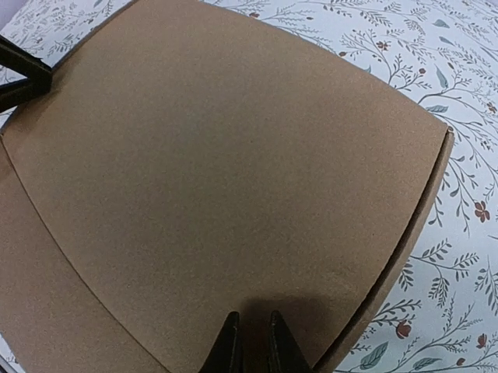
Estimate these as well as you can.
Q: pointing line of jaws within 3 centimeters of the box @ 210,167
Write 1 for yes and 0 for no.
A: 0
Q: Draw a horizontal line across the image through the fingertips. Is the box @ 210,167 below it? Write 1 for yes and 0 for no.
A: 0
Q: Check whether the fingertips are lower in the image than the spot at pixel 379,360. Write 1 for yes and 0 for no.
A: 0
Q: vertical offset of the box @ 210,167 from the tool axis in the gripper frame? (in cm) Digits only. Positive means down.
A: -4.5
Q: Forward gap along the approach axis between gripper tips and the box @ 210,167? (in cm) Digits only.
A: 4.8
